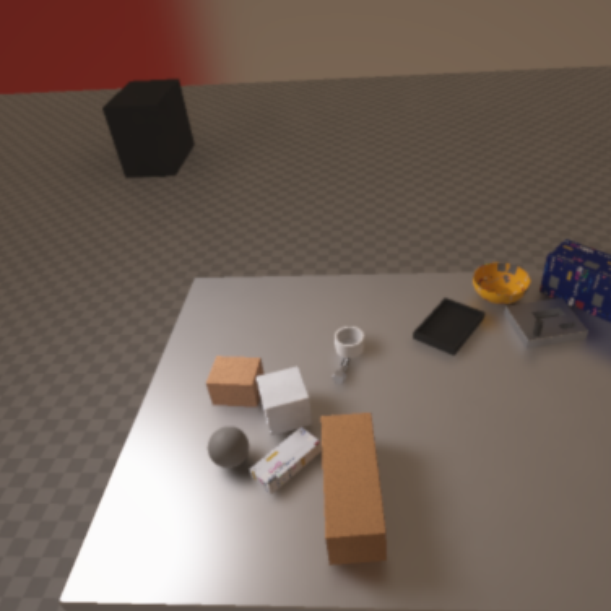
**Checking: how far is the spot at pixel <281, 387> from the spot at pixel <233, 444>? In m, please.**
0.109

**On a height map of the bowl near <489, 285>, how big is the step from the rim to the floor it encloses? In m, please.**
0.037

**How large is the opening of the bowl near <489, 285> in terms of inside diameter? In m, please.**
0.098

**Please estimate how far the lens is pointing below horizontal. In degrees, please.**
38

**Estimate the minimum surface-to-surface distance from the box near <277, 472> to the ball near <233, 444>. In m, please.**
0.018

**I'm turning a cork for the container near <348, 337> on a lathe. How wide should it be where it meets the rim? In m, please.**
0.043

